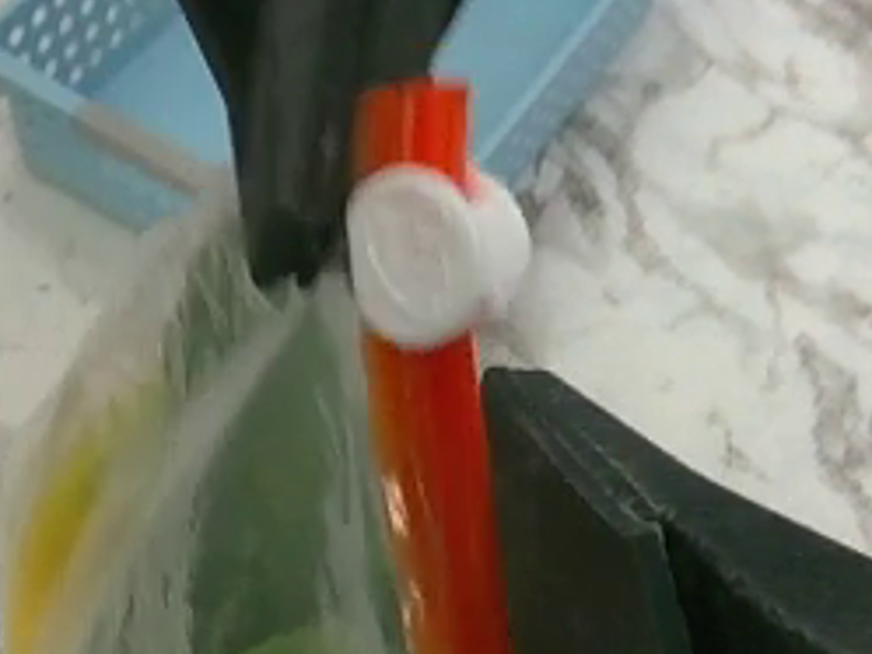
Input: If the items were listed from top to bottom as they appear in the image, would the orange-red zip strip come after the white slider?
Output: yes
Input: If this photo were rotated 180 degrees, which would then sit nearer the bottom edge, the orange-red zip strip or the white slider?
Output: the white slider
